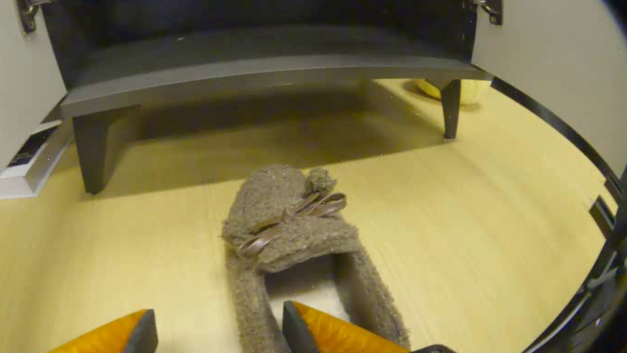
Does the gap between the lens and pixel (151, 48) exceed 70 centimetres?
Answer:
nope
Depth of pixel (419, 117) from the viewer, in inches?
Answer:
Maybe 17.7 inches.
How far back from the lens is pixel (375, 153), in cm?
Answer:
The camera is 35.4 centimetres from pixel (375, 153).
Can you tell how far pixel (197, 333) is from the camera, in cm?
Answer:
Roughly 15.7 centimetres.
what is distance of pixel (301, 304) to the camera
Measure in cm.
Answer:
14.7 centimetres from the camera.
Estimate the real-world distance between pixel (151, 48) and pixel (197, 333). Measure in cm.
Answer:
34.1 centimetres or so.
